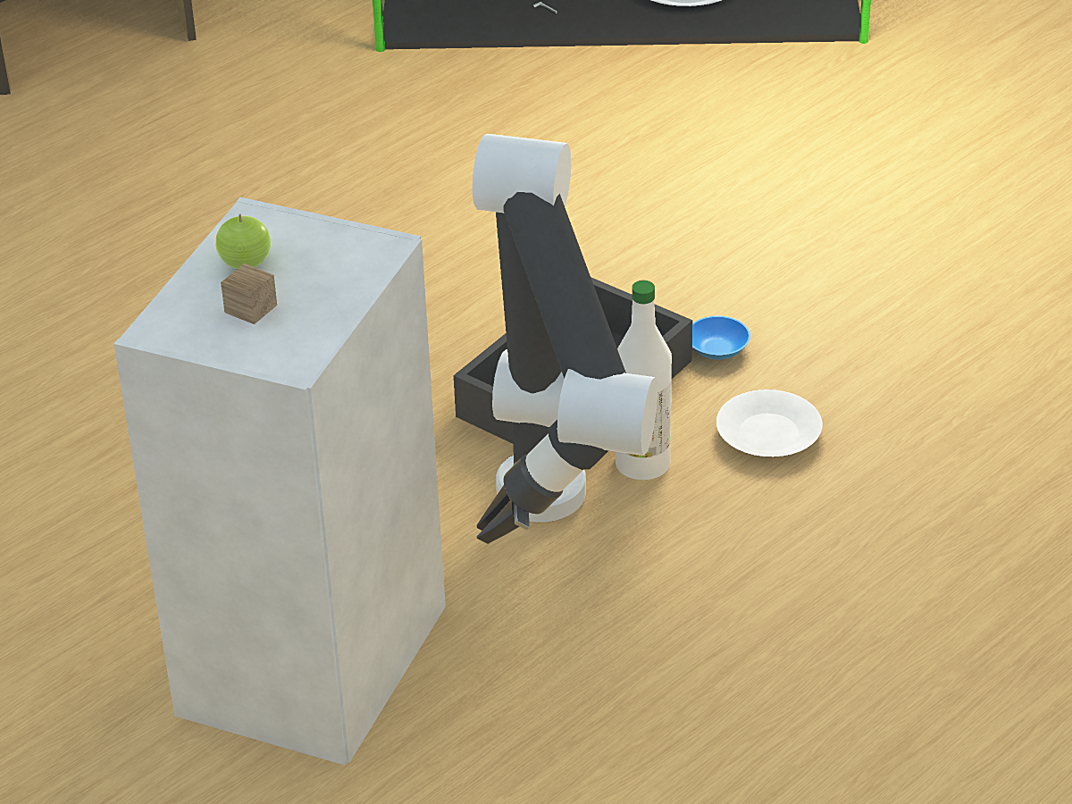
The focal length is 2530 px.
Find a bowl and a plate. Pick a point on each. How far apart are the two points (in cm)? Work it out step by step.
Bowl: pixel (719, 337), depth: about 371.9 cm
Plate: pixel (769, 422), depth: about 356.2 cm
Gap across the image: about 13.8 cm
Depth gap = 371.9 - 356.2 = 15.7 cm
Total distance = sqrt(gap across the image^2 + depth gap^2) = sqrt(13.8^2 + 15.7^2) = 20.9 cm
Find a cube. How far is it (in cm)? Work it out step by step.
Pixel: (248, 293)
Opposite edges: (220, 283), (276, 304)
Apparent span = sqrt((276 - 220)^2 + (304 - 283)^2) = 60 px
Actual span: about 6.8 cm
Depth = focal length * actual span / apparent span = 2530 * 6.8 / 60 = 286.7 cm
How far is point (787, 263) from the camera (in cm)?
386.4
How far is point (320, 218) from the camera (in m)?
2.96
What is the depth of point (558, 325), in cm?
300.2
